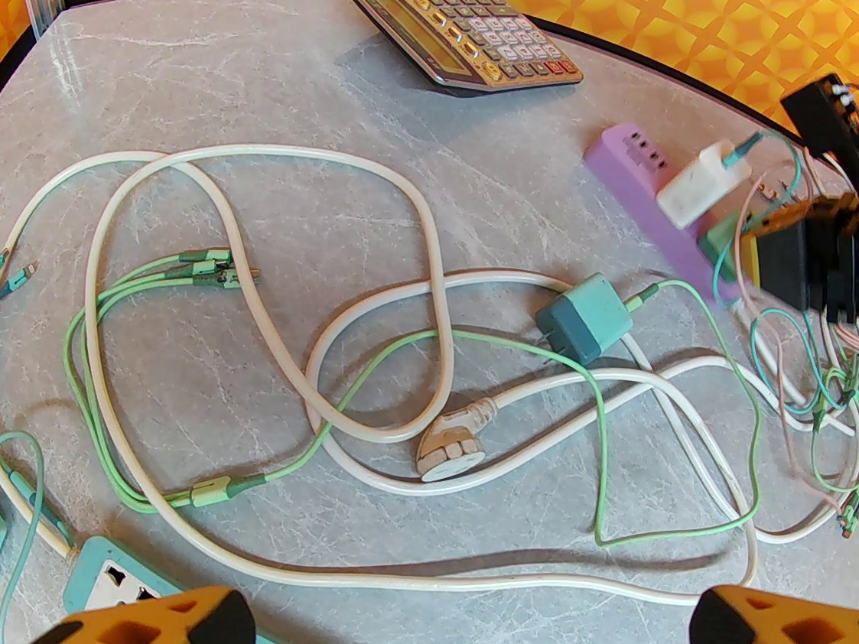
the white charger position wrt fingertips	Right: 18.5 centimetres / up: 5.1 centimetres / forward: 26.3 centimetres
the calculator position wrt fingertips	Right: 2.7 centimetres / up: 15.6 centimetres / forward: 36.8 centimetres
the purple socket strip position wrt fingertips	Right: 15.3 centimetres / up: 4.4 centimetres / forward: 30.1 centimetres
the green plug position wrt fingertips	Right: 20.7 centimetres / up: 1.4 centimetres / forward: 26.6 centimetres
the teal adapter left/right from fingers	Right: 8.6 centimetres
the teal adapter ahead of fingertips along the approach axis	20.3 centimetres
